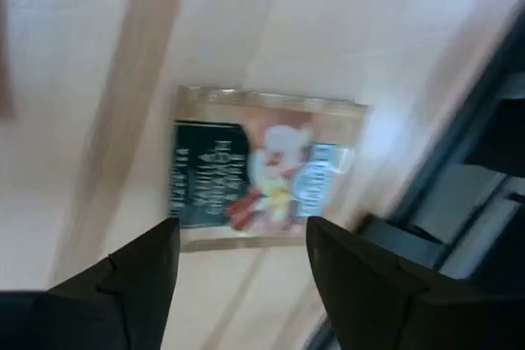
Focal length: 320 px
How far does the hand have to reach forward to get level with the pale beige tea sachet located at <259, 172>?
It's 2.5 centimeters.

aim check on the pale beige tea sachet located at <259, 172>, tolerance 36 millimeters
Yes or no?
yes

